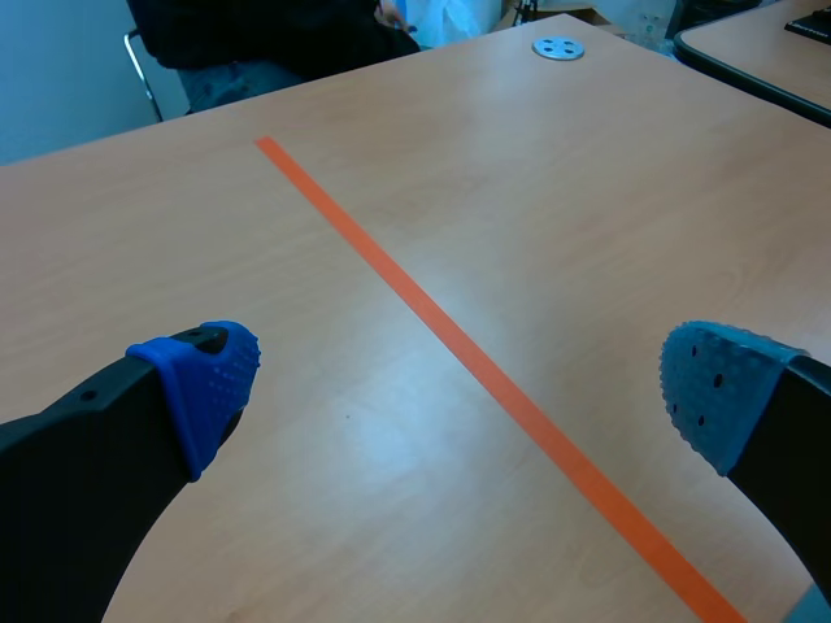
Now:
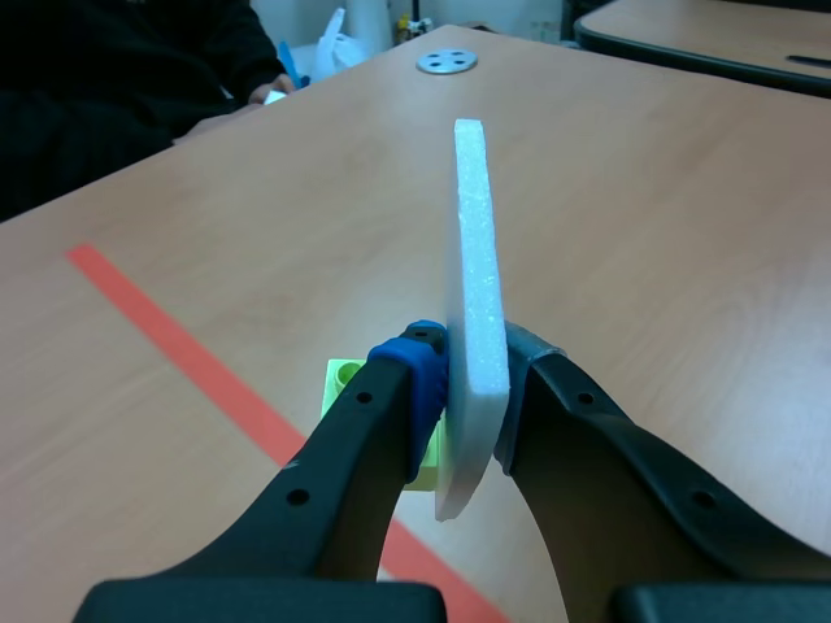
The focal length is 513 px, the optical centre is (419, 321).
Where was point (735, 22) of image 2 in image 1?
[817, 61]
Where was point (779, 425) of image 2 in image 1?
hidden
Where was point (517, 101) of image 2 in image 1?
[609, 95]
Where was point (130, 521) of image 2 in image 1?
[307, 312]
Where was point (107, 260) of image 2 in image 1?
[284, 151]
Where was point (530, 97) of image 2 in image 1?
[620, 94]
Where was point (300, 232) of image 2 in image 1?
[427, 161]
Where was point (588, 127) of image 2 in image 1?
[661, 128]
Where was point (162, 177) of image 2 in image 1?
[324, 98]
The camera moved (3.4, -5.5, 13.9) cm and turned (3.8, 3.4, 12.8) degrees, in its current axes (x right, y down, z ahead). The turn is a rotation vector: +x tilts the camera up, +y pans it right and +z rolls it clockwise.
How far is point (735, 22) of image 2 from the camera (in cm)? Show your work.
In image 1: (817, 61)
Lens distortion: small
Without the rotation = (817, 61) rotated by (-3.8, -3.4, -12.8) degrees = (700, 40)
Disparity in x = 700 - 735 = -35 px
Pixels from centre = 700 - 419 = 281 px
Depth = (focal length * move right - pixels from centre * move ahead) / disparity = (513 * 3.4 - 281 * 13.9) / (-35) = (1744.2 - 3905.9) / (-35) = -2161.7 / (-35) = 61.8 cm
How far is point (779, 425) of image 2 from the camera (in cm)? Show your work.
In image 1: hidden, so can't triangulate
Depth: about 24.7 cm
